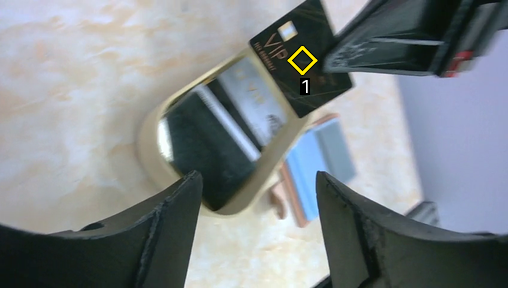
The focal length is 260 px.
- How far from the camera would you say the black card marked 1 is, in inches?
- 7.8 inches
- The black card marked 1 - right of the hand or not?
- yes
